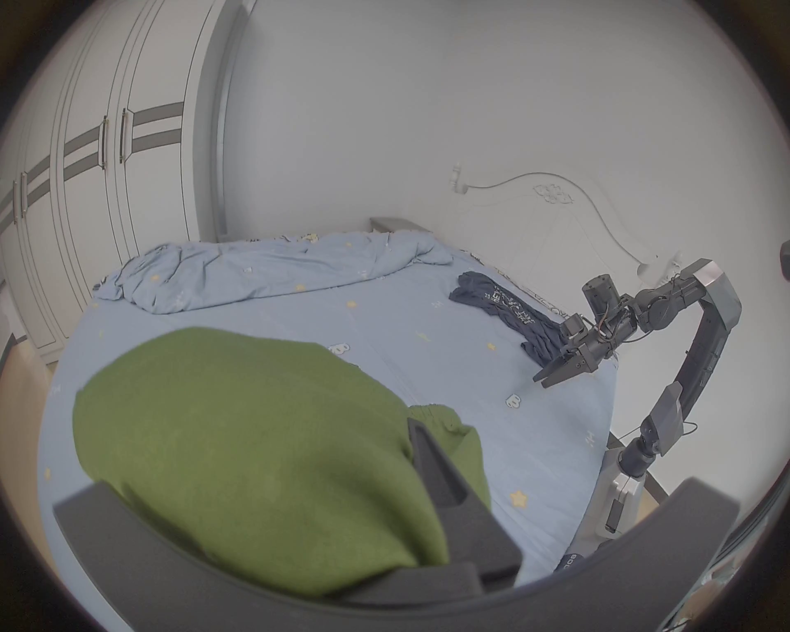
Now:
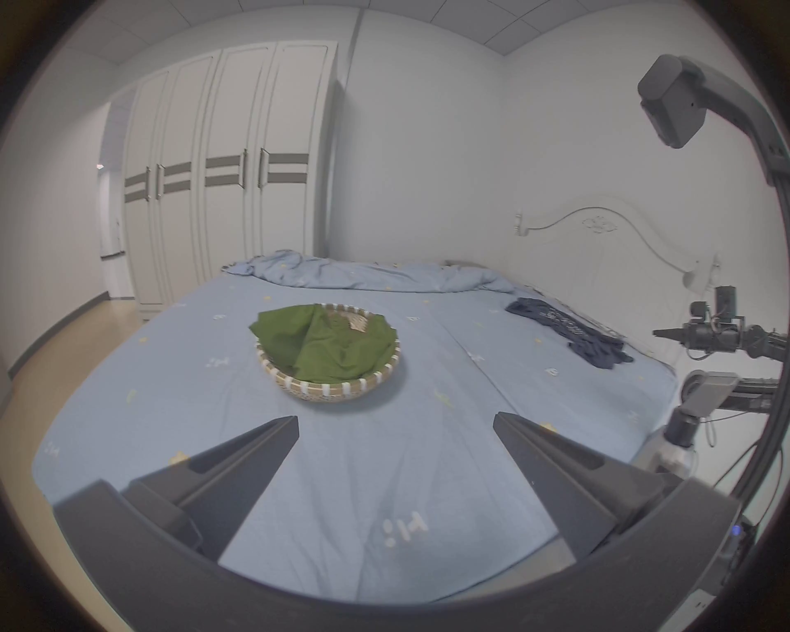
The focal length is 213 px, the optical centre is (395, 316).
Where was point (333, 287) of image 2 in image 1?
[223, 303]
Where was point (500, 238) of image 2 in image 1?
[433, 196]
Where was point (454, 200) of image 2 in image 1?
[380, 149]
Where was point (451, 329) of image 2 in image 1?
[395, 352]
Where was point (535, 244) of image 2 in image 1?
[474, 206]
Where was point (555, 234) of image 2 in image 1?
[499, 198]
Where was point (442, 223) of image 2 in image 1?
[366, 176]
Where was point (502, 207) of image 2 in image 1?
[436, 160]
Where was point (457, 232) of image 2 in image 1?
[382, 186]
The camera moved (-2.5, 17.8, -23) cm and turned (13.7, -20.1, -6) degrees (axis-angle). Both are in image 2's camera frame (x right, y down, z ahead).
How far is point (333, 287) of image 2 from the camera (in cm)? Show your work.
Same point in image 1: (223, 303)
Lens distortion: too large to triangulate
Depth ≈ 88.3 cm
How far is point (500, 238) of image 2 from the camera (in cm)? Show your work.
Same point in image 1: (433, 196)
Lens distortion: too large to triangulate
Depth ≈ 171.6 cm
